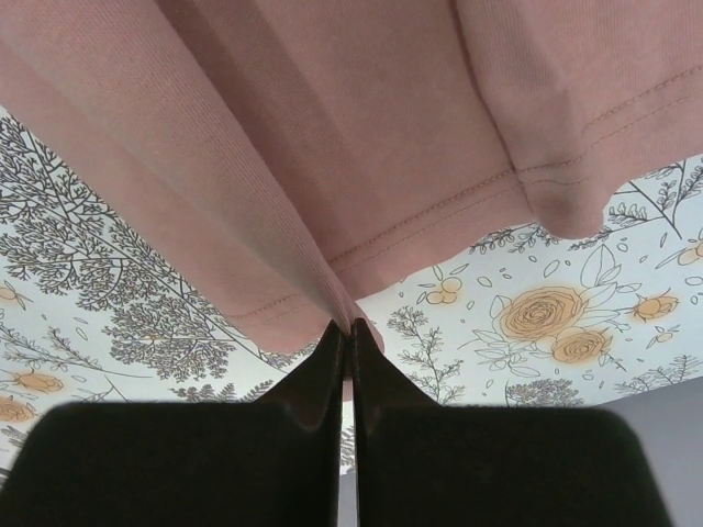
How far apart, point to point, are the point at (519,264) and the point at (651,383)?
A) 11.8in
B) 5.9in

B) 5.9in

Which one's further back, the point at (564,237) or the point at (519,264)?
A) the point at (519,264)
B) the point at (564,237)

A) the point at (519,264)

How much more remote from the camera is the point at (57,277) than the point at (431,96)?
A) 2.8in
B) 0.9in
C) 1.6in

C) 1.6in

